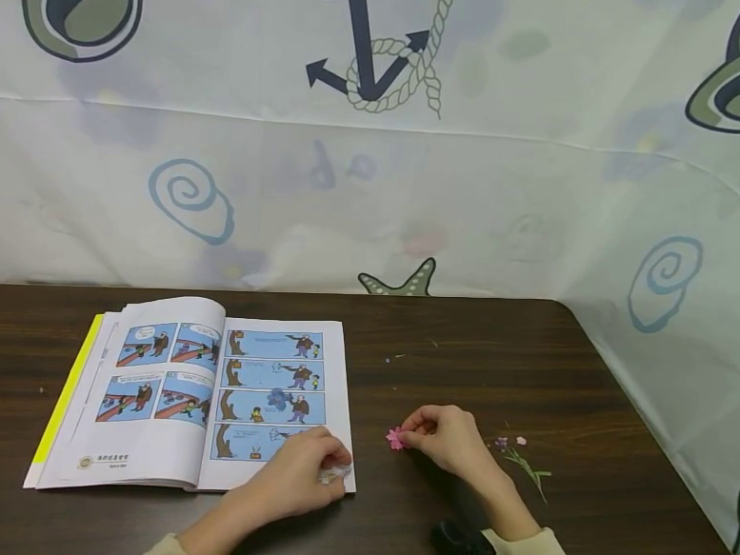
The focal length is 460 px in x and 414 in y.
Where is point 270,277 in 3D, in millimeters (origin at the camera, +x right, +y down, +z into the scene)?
(-144, 0, 651)

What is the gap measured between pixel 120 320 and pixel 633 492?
644 millimetres

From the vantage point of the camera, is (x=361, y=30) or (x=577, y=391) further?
(x=577, y=391)

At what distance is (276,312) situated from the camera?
635 millimetres

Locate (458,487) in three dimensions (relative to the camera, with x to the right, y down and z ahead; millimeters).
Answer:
(96, 253, 500)

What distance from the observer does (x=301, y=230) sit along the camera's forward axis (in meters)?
0.611

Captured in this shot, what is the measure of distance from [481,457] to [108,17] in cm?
57.6

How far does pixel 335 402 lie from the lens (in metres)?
0.527

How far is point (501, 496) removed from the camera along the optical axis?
16.54 inches

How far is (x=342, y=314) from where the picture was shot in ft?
2.187

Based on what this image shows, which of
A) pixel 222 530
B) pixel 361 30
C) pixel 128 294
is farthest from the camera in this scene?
pixel 128 294

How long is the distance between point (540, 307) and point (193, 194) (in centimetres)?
56.7

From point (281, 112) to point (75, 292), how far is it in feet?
1.335

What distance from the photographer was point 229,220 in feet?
1.904

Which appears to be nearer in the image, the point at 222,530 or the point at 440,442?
the point at 222,530

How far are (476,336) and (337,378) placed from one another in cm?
23.9

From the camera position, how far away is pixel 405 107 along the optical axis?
0.521 meters

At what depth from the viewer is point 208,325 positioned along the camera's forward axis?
529 mm

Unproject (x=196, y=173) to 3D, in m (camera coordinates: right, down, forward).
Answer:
(-0.207, -0.138, 0.534)

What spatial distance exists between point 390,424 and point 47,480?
1.198ft

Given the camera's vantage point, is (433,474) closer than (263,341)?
Yes

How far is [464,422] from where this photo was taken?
1.560 ft

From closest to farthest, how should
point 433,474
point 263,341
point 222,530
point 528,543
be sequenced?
1. point 222,530
2. point 528,543
3. point 433,474
4. point 263,341
